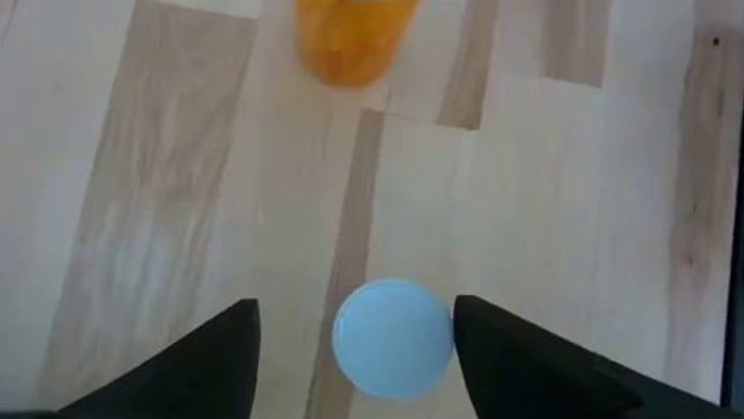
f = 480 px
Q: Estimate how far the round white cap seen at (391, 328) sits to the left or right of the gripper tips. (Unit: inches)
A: Right: 0.3 in.
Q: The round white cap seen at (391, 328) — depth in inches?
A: 4.1 in.
